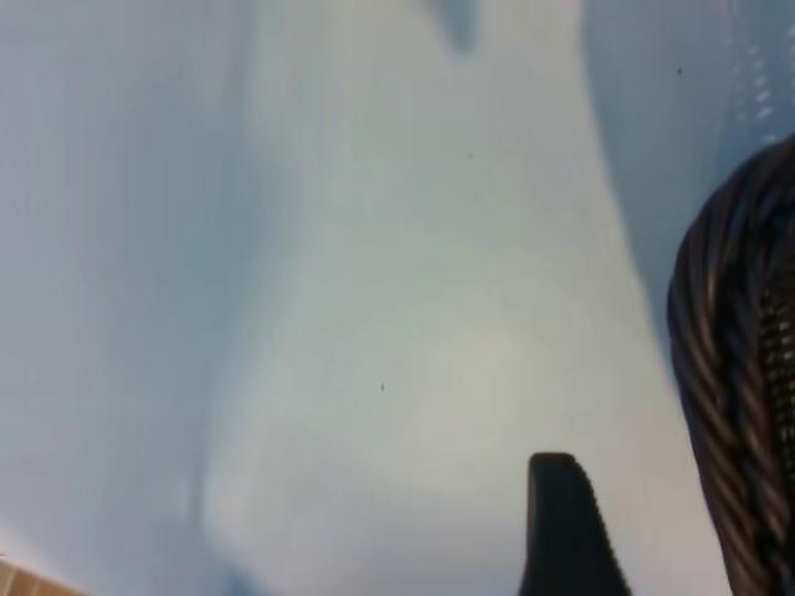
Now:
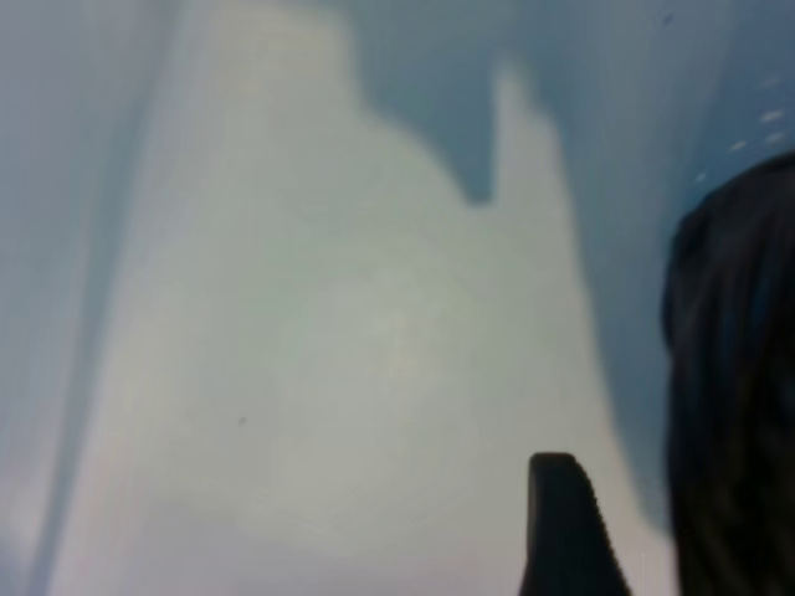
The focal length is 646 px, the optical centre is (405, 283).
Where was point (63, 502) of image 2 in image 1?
[247, 437]
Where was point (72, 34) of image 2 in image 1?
[265, 103]
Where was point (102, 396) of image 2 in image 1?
[276, 355]
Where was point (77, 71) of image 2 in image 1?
[268, 127]
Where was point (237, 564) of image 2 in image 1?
[371, 487]
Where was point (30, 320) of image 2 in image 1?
[230, 300]
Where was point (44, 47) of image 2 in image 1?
[247, 114]
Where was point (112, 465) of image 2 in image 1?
[282, 407]
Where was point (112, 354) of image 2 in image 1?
[284, 323]
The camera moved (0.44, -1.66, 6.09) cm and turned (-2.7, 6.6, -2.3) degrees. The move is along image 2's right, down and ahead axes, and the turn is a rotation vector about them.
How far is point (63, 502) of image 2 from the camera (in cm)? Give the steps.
Same point in image 1: (247, 437)
Lens distortion: small
Corrected for the turn = (247, 437) rotated by (2.7, -6.6, 2.3) degrees = (162, 402)
Disparity in y = 402 − 502 = -100 px
Pixels from centre = 402 − 283 = 119 px
Depth = (focal length × move down − pixels from centre × move ahead) ÷ disparity = (646 × (-1.66) − 119 × 6.09) ÷ (-100) = (-1072.36 − 724.71) ÷ (-100) = -1797.07 ÷ (-100) = 18.0 cm
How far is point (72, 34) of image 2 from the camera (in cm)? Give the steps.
Same point in image 1: (265, 103)
Lens distortion: small
Corrected for the turn = (265, 103) rotated by (2.7, -6.6, 2.3) degrees = (190, 56)
Disparity in x = 190 − 72 = 118 px
Pixels from centre = 190 − 405 = -215 px
Depth = (focal length × move right − pixels from centre × move ahead) ÷ disparity = (646 × 0.44 − (-215) × 6.09) ÷ 118 = (284.24 − (-1309.35)) ÷ 118 = 1593.59 ÷ 118 = 13.5 cm
